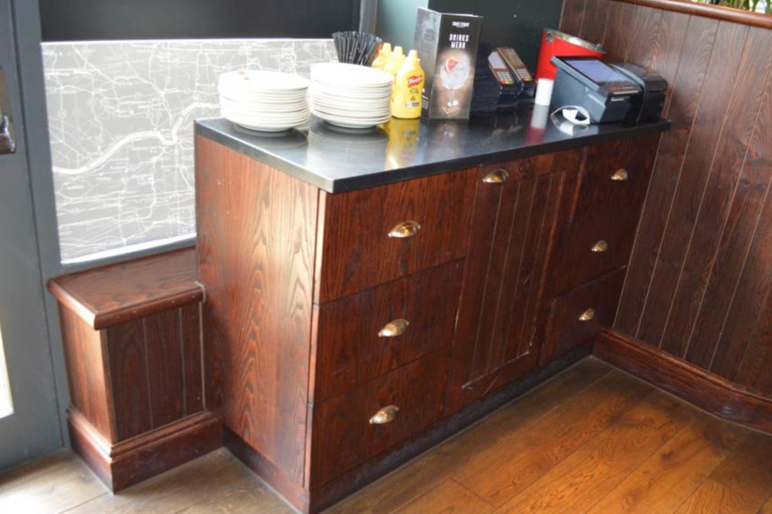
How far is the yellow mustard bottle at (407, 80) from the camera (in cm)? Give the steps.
Endpoints: (411, 49), (405, 119)
Actual size: about 18.6 cm
Size in pixels = sqrt((411 - 405)^2 + (119 - 49)^2) = 70 px
Focal length: about 720 px
Distance from the camera = focal length * actual size / size in pixels = 720 * 18.6 / 70 = 191.3 cm
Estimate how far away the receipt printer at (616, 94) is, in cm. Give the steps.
Endpoints: (552, 88), (666, 95)
Actual size: about 35.2 cm
Size in pixels = sqrt((666 - 552)^2 + (95 - 88)^2) = 114 px
Distance from the camera = focal length * actual size / size in pixels = 720 * 35.2 / 114 = 222.3 cm
